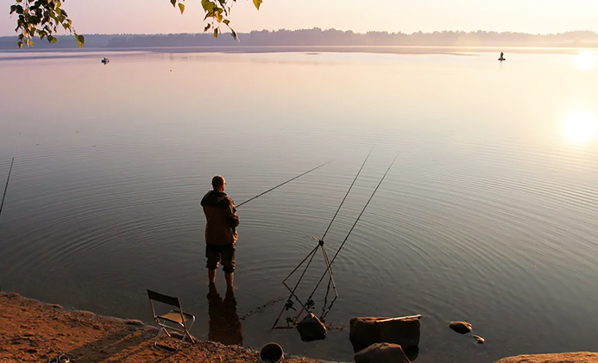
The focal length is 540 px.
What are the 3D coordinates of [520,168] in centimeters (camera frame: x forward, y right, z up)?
(1551, 636, 37)

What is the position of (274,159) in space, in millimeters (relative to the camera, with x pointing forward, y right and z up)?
(16363, -730, 652)

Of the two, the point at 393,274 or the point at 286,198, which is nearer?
the point at 393,274

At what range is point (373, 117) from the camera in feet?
78.4

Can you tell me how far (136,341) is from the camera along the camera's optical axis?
6606 mm

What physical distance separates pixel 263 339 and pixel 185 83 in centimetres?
3592

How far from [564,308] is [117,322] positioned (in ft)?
21.1

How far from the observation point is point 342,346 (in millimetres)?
6994

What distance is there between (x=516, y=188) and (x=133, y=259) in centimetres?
942

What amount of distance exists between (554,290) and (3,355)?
25.5 feet

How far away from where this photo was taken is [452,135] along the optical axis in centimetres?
2013

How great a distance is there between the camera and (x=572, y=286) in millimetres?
8673

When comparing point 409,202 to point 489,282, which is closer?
point 489,282

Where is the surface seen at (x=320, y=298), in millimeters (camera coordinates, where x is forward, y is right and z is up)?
(8190, 327, -1778)

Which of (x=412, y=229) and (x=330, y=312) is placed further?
(x=412, y=229)

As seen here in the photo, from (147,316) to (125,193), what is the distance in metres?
6.23

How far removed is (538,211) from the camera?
11.9 meters

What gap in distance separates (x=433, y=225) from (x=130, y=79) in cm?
3732

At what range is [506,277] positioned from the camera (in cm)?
892

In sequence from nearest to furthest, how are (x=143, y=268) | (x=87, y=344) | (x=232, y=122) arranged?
(x=87, y=344) < (x=143, y=268) < (x=232, y=122)

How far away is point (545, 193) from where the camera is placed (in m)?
13.2

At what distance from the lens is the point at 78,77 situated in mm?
46192

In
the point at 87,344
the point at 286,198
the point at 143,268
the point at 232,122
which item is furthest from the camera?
the point at 232,122
